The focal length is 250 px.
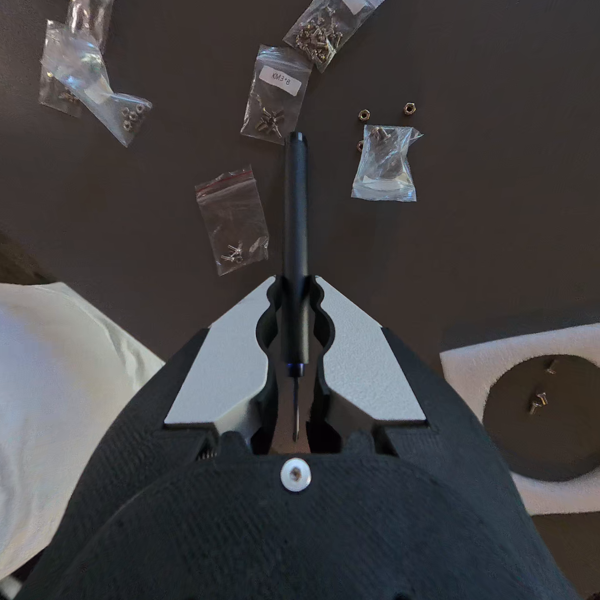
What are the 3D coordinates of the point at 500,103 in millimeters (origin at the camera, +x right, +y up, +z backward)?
(130, 128, -163)

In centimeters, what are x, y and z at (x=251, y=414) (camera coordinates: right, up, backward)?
(-1.3, -3.1, -6.9)

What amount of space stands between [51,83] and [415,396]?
1.121 feet

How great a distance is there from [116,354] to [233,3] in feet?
0.862

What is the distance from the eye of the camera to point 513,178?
0.543 ft

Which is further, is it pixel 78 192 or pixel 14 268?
pixel 14 268

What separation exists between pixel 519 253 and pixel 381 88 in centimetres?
14.6

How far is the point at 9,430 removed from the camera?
0.198m

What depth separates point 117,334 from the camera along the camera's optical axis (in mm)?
227

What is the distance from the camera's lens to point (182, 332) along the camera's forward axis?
8.22 inches

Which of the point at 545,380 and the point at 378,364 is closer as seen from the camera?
the point at 378,364

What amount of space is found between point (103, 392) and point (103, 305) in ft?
0.289

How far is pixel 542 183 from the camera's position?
0.536 feet

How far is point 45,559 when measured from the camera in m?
0.043

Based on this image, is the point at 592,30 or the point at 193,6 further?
the point at 193,6

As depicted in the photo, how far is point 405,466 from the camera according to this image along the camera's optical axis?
52 millimetres

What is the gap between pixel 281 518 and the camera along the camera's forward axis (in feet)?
0.146
